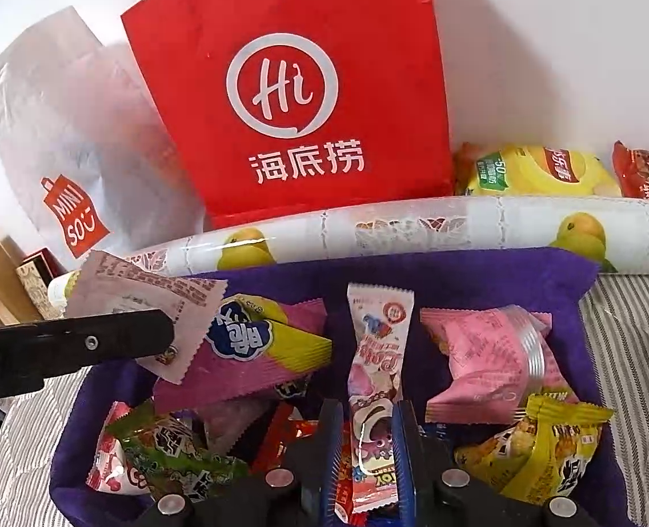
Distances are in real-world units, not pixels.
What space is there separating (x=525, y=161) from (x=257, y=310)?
0.26m

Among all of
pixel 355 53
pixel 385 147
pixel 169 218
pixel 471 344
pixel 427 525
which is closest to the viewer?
pixel 427 525

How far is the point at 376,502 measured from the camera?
118mm

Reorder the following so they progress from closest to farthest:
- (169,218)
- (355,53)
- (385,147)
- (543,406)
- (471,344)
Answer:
(543,406) → (471,344) → (355,53) → (385,147) → (169,218)

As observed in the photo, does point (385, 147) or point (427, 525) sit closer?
point (427, 525)

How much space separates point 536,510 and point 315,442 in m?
0.06

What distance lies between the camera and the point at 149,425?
0.481ft

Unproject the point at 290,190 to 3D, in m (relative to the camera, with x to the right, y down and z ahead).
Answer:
(-0.029, -0.061, 0.293)

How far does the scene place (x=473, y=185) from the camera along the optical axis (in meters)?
0.27

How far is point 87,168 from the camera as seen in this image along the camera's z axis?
0.890 feet

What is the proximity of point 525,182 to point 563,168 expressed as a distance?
48 mm

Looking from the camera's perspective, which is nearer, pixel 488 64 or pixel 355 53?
pixel 355 53

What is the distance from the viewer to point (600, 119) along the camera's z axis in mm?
268

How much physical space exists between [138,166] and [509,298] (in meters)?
0.33

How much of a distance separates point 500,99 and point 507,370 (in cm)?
28.9

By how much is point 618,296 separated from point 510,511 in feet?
0.78

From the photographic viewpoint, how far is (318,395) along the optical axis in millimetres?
200

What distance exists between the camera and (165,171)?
0.32 meters

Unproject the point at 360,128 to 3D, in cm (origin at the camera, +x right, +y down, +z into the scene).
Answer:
(2.4, -9.8, 24.1)

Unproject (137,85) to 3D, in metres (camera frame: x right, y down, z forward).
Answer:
(-0.196, -0.191, 0.295)

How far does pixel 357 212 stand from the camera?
0.24 metres

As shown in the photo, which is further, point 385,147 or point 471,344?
point 385,147

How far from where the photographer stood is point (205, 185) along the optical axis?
0.31 meters
